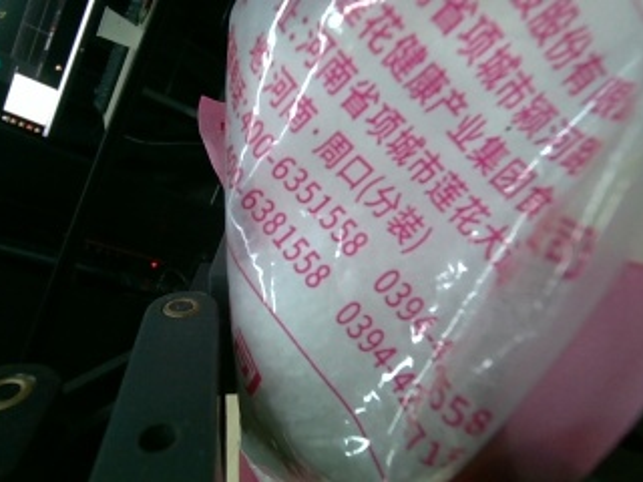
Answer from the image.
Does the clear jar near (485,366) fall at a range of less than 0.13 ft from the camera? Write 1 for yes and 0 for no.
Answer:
I don't see the clear jar anywhere in the frame.
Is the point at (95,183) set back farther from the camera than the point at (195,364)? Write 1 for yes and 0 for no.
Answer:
1
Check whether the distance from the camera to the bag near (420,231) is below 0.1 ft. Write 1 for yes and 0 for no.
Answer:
0
